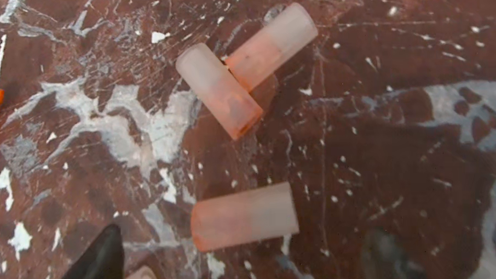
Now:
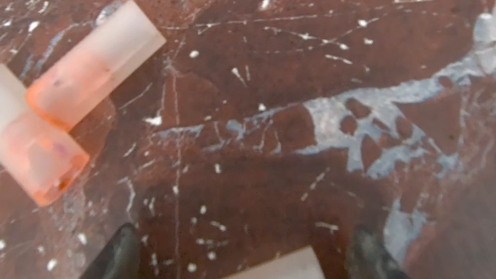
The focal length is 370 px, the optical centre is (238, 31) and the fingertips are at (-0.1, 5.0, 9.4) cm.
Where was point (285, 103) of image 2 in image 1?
[408, 87]
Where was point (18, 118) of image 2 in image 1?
[220, 79]
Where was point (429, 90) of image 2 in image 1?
out of view
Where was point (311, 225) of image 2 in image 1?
[429, 179]
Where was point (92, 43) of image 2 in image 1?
[269, 32]
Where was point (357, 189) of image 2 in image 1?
[468, 158]
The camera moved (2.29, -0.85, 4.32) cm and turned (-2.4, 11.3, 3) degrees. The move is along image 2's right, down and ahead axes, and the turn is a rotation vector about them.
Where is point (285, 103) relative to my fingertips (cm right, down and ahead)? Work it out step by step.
In image 1: (408, 87)
Lens distortion: small
Corrected for the turn = (408, 87) rotated by (2.4, -11.3, -3) degrees = (327, 62)
Shift in x = 327 - 285 = 42 px
Pixels from centre = 327 - 238 = 89 px
Depth = (focal length * move right - pixels from centre * move ahead) / shift = (370 * 2.29 - 89 * 4.32) / 42 = (847.3 - 384.48) / 42 = 462.82 / 42 = 11.0 cm
Right of the camera = (x - centre x) * depth / focal length = (285 - 238) * 11.0 / 370 = 1.4 cm
Down from the camera = (y - centre y) * depth / focal length = (103 - 31) * 11.0 / 370 = 2.1 cm
From the fingertips = (right, down, depth) - fingertips = (1.4, 2.1, 11.0) - (-0.1, 5.0, 9.4) = (1.5, -2.9, 1.6) cm
Between the fingers? no
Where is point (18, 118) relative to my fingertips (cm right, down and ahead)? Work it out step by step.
In image 1: (220, 79)
Lens distortion: small
Corrected for the turn = (220, 79) rotated by (2.4, -11.3, -3) degrees = (148, 67)
Shift in x = 148 - 18 = 130 px
Pixels from centre = 148 - 238 = -90 px
Depth = (focal length * move right - pixels from centre * move ahead) / shift = (370 * 2.29 - (-90) * 4.32) / 130 = (847.3 - (-388.8)) / 130 = 1236.1 / 130 = 9.5 cm
Right of the camera ~ -5.6 cm
Down from the camera ~ 2.1 cm
From the fingertips = (right, down, depth) - fingertips = (-5.6, 2.1, 9.5) - (-0.1, 5.0, 9.4) = (-5.5, -2.9, 0.1) cm
Between the fingers? no
